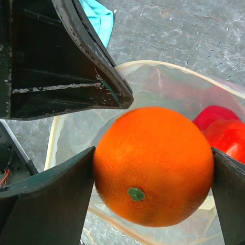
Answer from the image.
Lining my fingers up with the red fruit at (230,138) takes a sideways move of 9 centimetres to the right.
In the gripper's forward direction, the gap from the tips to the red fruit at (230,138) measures 5 centimetres.
